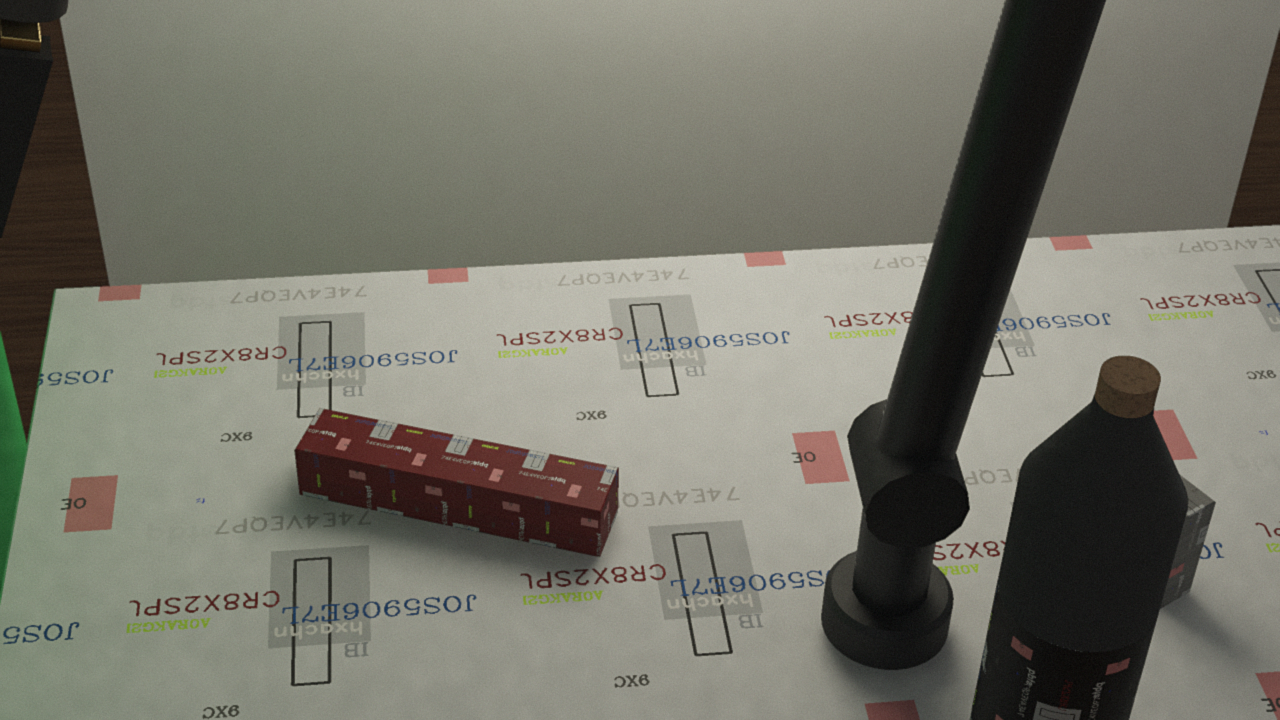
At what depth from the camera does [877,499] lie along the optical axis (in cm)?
114.4

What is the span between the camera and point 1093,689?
106.4cm

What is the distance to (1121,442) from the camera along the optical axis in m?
0.984

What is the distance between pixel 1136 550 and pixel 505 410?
55.1cm

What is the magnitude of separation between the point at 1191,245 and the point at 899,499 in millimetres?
567

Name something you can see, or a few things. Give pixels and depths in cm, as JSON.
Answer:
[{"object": "box", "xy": [458, 481], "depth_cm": 129.7}]

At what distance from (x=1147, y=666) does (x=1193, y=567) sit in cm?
7.8

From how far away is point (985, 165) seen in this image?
1.018 meters

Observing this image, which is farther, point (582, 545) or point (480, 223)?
point (480, 223)

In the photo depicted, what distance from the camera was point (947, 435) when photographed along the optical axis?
1132mm

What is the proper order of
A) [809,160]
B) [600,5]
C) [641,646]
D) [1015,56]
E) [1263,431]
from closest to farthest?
1. [1015,56]
2. [641,646]
3. [1263,431]
4. [600,5]
5. [809,160]

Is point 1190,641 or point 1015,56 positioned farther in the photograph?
point 1190,641

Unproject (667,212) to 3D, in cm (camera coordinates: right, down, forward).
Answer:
(2.6, -14.1, 187.2)

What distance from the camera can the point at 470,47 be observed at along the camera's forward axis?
68.21 inches

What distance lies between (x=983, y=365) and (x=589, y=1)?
28.51 inches

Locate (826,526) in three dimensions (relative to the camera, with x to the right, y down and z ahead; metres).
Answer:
(0.127, 0.113, 1.334)

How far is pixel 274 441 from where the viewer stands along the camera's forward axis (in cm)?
138.7

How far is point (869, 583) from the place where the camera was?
1216 millimetres
